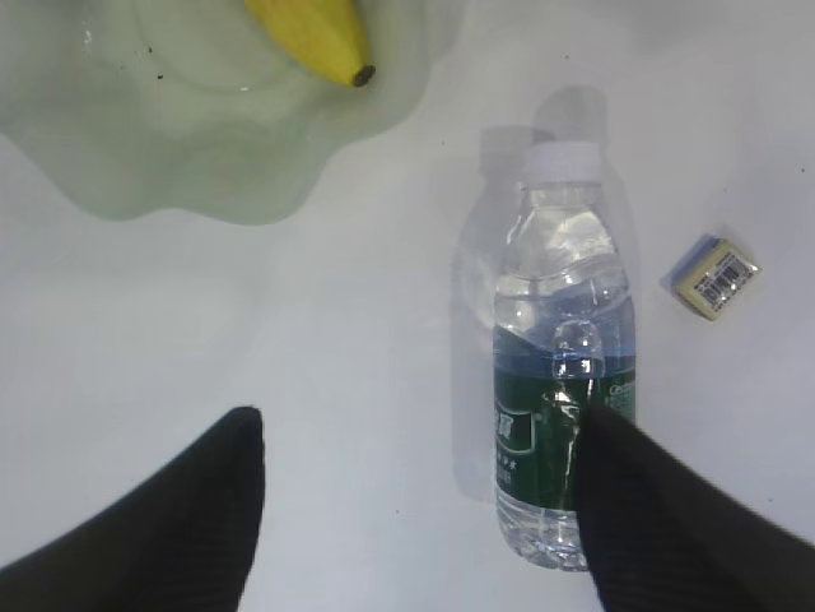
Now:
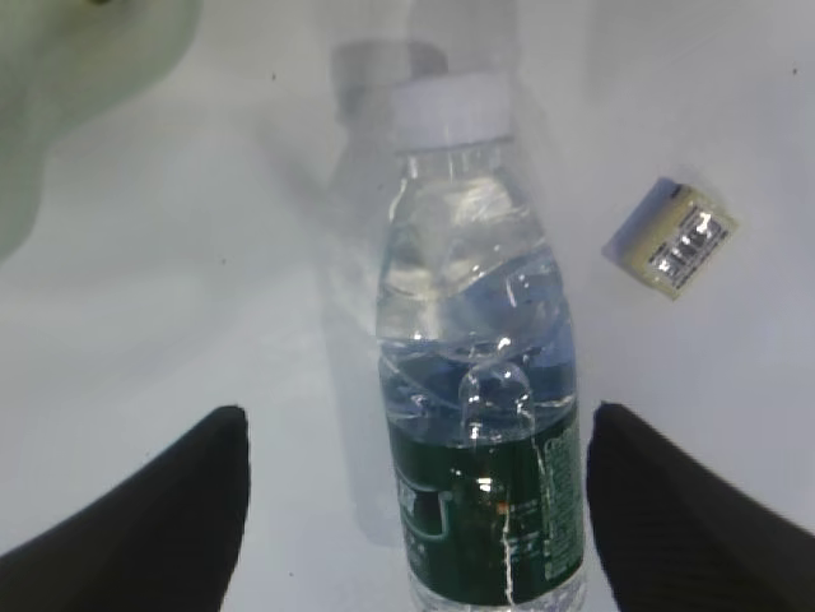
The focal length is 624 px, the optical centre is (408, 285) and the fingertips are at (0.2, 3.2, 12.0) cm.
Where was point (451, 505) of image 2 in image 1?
[539, 425]
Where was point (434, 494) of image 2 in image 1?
[528, 415]
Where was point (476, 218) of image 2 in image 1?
[573, 231]
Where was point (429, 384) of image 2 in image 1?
[530, 333]
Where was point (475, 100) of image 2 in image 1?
[578, 155]
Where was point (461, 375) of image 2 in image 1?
[554, 327]
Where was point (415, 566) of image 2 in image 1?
[505, 484]
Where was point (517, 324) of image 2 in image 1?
[596, 299]
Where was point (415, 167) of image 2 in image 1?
[535, 196]
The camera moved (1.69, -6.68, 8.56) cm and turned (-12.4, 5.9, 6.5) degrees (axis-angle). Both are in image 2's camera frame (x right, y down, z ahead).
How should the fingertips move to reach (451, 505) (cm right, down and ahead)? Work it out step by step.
Same point in image 1: (539, 425)
Lens distortion: small
Corrected for the turn = (539, 425) rotated by (12.4, -5.9, -6.5) degrees = (478, 275)
Parallax in y = 275 - 505 = -230 px
Pixels from centre = 275 - 285 = -10 px
Depth = (focal length * move down - pixels from centre * move ahead) / parallax = (624 * (-6.68) - (-10) * 8.56) / (-230) = (-4168.32 - (-85.6)) / (-230) = -4082.72 / (-230) = 17.8 cm
Right of the camera = (x - centre x) * depth / focal length = (451 - 408) * 17.8 / 624 = 1.2 cm
Down from the camera = (y - centre y) * depth / focal length = (505 - 285) * 17.8 / 624 = 6.3 cm
From the fingertips = (right, down, depth) - fingertips = (1.2, 6.3, 17.8) - (0.2, 3.2, 12.0) = (1.0, 3.1, 5.8) cm
Between the fingers? no
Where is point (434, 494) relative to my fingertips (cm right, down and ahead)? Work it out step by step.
Same point in image 1: (528, 415)
Lens distortion: small
Corrected for the turn = (528, 415) rotated by (12.4, -5.9, -6.5) degrees = (467, 267)
Parallax in y = 267 - 494 = -227 px
Pixels from centre = 267 - 285 = -18 px
Depth = (focal length * move down - pixels from centre * move ahead) / parallax = (624 * (-6.68) - (-18) * 8.56) / (-227) = (-4168.32 - (-154.08)) / (-227) = -4014.24 / (-227) = 17.7 cm
Right of the camera = (x - centre x) * depth / focal length = (434 - 408) * 17.7 / 624 = 0.7 cm
Down from the camera = (y - centre y) * depth / focal length = (494 - 285) * 17.7 / 624 = 5.9 cm
From the fingertips = (right, down, depth) - fingertips = (0.7, 5.9, 17.7) - (0.2, 3.2, 12.0) = (0.5, 2.7, 5.7) cm
Between the fingers? no
